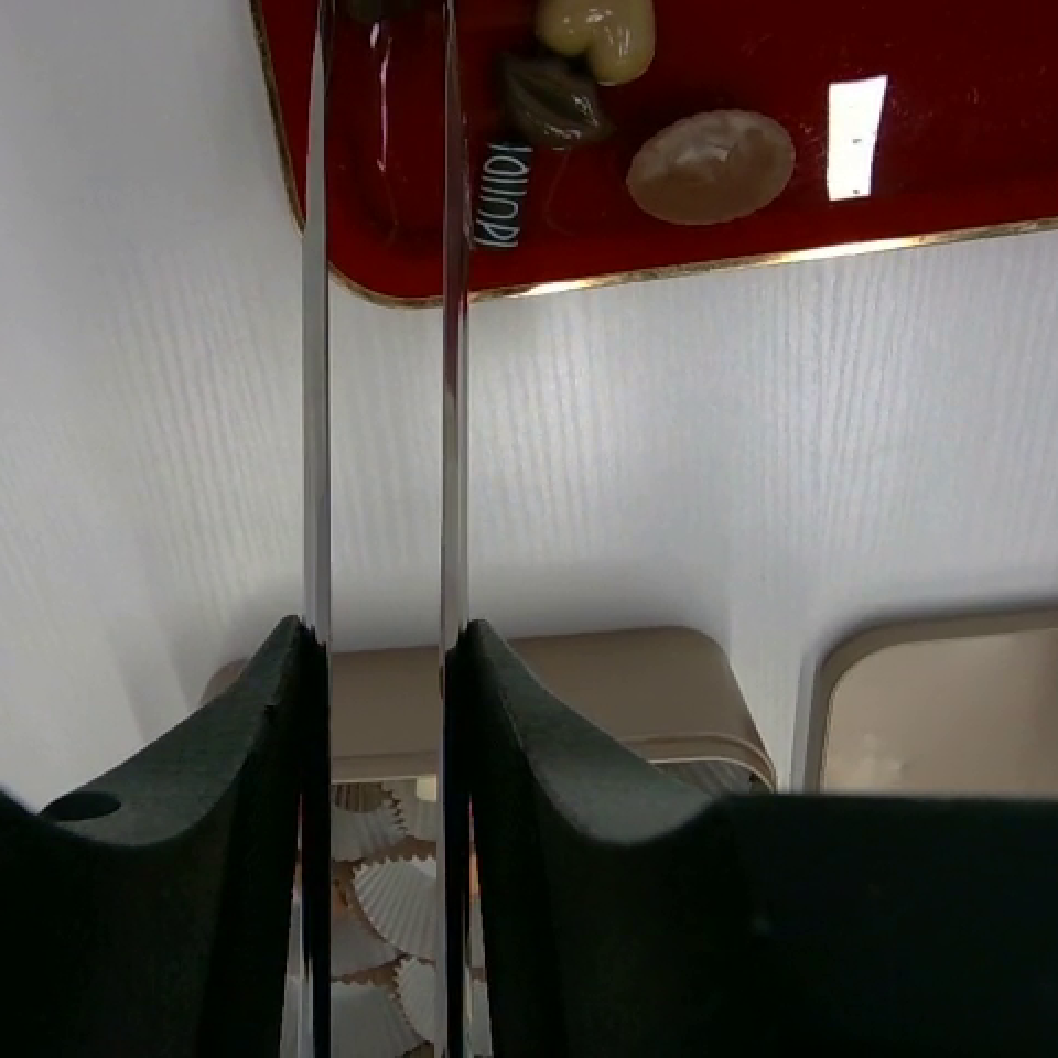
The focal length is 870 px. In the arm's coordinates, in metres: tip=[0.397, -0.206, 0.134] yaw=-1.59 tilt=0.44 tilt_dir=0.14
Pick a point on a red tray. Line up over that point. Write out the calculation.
Red tray: at (992, 131)
Going straight down, the gripper lands at: (419, 423)
Offset right in the image ≈ 0.137 m
Offset up in the image ≈ 0.080 m
Image right, in the arm's axes = (cos(yaw), sin(yaw)) = (cos(-1.59), sin(-1.59)) = (-0.019, -1.000)
Image up, in the arm's axes = (-sin(yaw), cos(yaw)) = (1.000, -0.019)
Move = offset right × image right + offset up × image up = 0.137 × (-0.019, -1.000) + 0.080 × (1.000, -0.019) = (0.077, -0.139) m
New position = tip + move = (0.397, -0.206) + (0.077, -0.139) = (0.474, -0.345) m
Distance to move = √(0.077² + (-0.139)²) = 0.159 m
Lined up before the move (within 0.02 m)? 0.159 ≥ 0.02, so no
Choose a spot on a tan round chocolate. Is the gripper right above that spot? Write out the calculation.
Tan round chocolate: at (715, 166)
Going straight down, the gripper lands at: (419, 423)
Offset right in the image ≈ 0.069 m
Offset up in the image ≈ 0.072 m
Image right, in the arm's axes = (cos(yaw), sin(yaw)) = (cos(-1.59), sin(-1.59)) = (-0.019, -1.000)
Image up, in the arm's axes = (-sin(yaw), cos(yaw)) = (1.000, -0.019)
Move = offset right × image right + offset up × image up = 0.069 × (-0.019, -1.000) + 0.072 × (1.000, -0.019) = (0.071, -0.070) m
New position = tip + move = (0.397, -0.206) + (0.071, -0.070) = (0.468, -0.276) m
Distance to move = √(0.071² + (-0.070)²) = 0.100 m
Lined up (within 0.02 m)? 0.100 ≥ 0.02, so no
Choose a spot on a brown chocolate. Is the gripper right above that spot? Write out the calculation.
Brown chocolate: at (547, 98)
Going straight down, the gripper lands at: (419, 423)
Offset right in the image ≈ 0.029 m
Offset up in the image ≈ 0.086 m
Image right, in the arm's axes = (cos(yaw), sin(yaw)) = (cos(-1.59), sin(-1.59)) = (-0.019, -1.000)
Image up, in the arm's axes = (-sin(yaw), cos(yaw)) = (1.000, -0.019)
Move = offset right × image right + offset up × image up = 0.029 × (-0.019, -1.000) + 0.086 × (1.000, -0.019) = (0.085, -0.031) m
New position = tip + move = (0.397, -0.206) + (0.085, -0.031) = (0.482, -0.237) m
Distance to move = √(0.085² + (-0.031)²) = 0.090 m
Lined up (within 0.02 m)? 0.090 ≥ 0.02, so no
